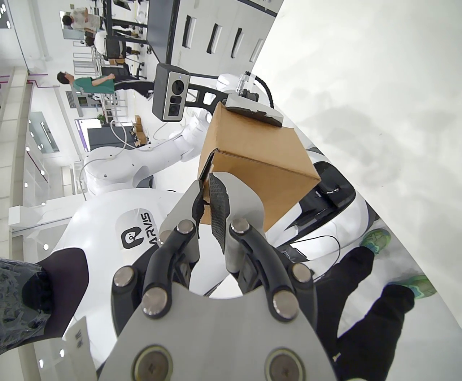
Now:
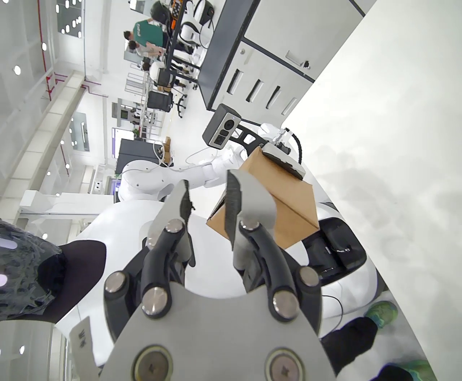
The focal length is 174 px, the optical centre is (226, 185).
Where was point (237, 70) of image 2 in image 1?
[188, 16]
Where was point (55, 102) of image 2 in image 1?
[5, 108]
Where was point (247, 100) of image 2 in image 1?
[208, 52]
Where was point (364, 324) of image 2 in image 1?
[361, 253]
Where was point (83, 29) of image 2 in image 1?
[11, 17]
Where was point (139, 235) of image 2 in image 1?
[115, 229]
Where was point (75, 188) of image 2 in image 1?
[59, 193]
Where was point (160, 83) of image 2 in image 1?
[110, 55]
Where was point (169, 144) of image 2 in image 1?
[140, 123]
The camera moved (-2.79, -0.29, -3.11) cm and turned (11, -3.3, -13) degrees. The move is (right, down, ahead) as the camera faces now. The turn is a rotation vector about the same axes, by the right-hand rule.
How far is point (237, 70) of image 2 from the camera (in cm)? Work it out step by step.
Same point in image 1: (188, 16)
Lens distortion: too large to triangulate
Depth by eye ~ 84.9 cm
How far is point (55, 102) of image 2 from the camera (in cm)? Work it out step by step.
Same point in image 1: (5, 108)
Lens distortion: too large to triangulate
Depth by eye ~ 470.3 cm
